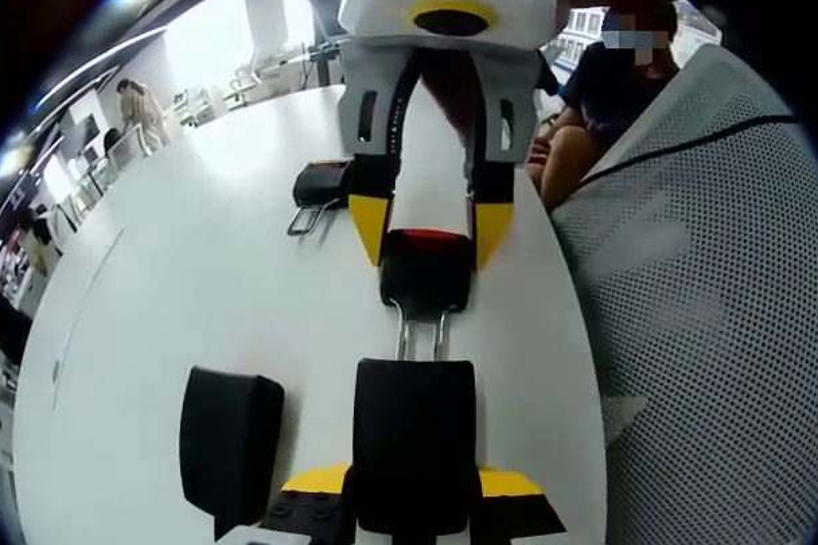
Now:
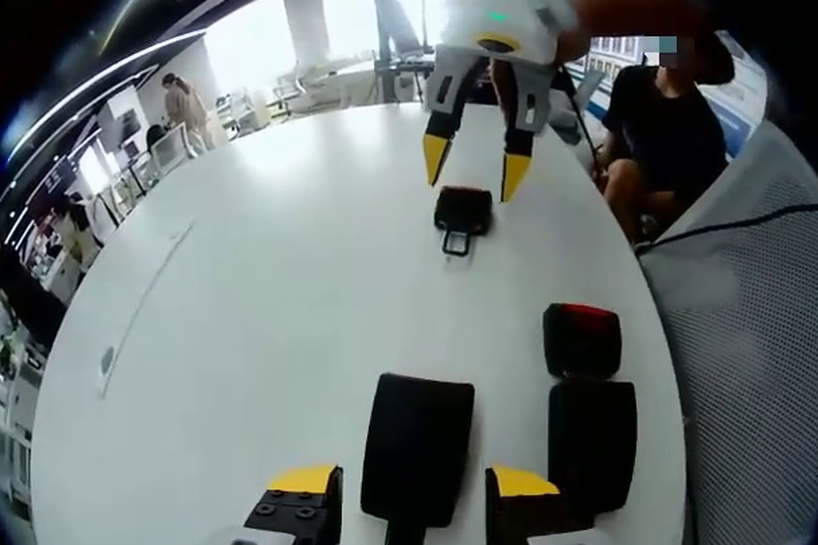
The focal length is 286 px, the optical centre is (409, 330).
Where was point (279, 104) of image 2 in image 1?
[235, 96]
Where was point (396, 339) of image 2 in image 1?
[237, 327]
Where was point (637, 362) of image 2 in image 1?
[525, 339]
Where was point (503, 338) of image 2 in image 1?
[338, 318]
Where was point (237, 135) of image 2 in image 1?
[192, 130]
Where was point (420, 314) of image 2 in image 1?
[261, 299]
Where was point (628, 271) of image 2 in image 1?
[531, 229]
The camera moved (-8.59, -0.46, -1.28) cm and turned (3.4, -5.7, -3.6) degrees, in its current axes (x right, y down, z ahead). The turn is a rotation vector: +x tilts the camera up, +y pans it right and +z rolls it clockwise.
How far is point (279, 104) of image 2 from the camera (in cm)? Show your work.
In image 1: (235, 96)
Lens distortion: too large to triangulate
Depth by eye ≈ 302.1 cm
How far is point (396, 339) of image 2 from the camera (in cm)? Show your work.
In image 1: (237, 327)
Lens distortion: too large to triangulate
Depth by eye ≈ 18.4 cm
